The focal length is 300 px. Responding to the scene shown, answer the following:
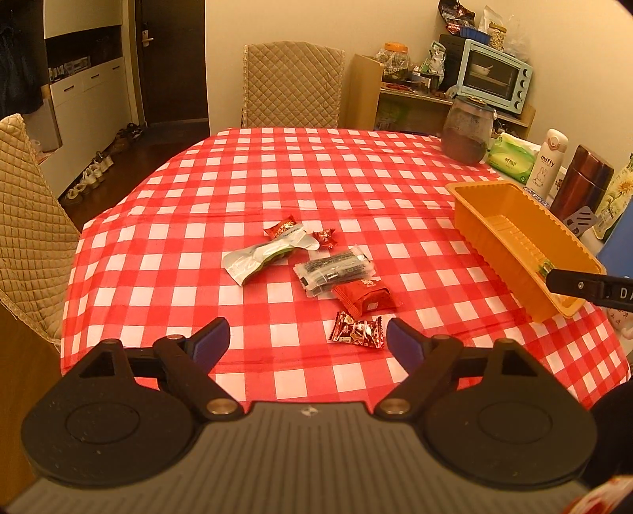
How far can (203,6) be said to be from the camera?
6.309 ft

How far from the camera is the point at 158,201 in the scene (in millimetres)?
433

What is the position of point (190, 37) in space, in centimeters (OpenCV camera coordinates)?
(-114.2, -204.4, 213.2)

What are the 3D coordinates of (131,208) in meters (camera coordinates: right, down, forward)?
(-0.287, -0.067, 0.414)

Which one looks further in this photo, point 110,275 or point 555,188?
point 555,188

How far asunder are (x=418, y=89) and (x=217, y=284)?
1225 mm

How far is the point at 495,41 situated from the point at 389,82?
1.996 feet

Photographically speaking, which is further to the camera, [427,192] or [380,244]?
[427,192]

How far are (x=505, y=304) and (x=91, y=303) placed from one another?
53.2 centimetres

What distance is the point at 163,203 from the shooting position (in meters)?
0.430

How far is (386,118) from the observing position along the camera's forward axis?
4.656ft

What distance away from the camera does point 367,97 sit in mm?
1120

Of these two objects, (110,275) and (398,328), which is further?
(110,275)

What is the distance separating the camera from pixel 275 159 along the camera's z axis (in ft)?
1.835

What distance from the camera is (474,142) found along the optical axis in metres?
0.598

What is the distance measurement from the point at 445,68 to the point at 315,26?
65.2 centimetres

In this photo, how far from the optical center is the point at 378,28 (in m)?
1.113
